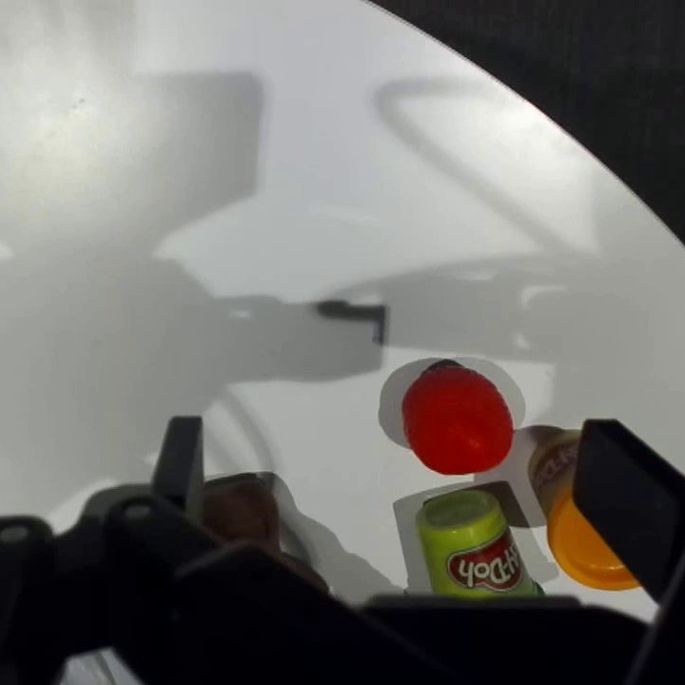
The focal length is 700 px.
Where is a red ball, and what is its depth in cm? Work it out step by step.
Position in the image: (454, 407)
Edges: (457, 364), (457, 474)
Apparent size = 474 - 364 = 110 px
Actual size ≈ 4.4 cm
Distance = focal length × actual size / apparent size = 700 × 4.4 / 110 = 28.0 cm
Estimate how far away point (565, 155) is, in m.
0.28
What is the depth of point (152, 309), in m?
0.31
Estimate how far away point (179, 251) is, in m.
0.30
